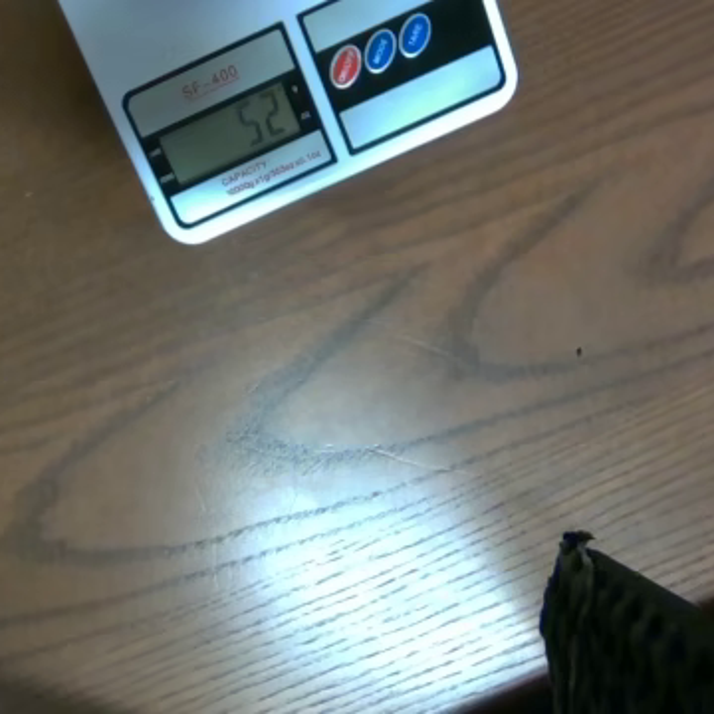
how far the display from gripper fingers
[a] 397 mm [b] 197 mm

b

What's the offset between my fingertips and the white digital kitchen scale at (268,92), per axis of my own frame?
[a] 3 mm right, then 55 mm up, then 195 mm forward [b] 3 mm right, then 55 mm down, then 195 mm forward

a

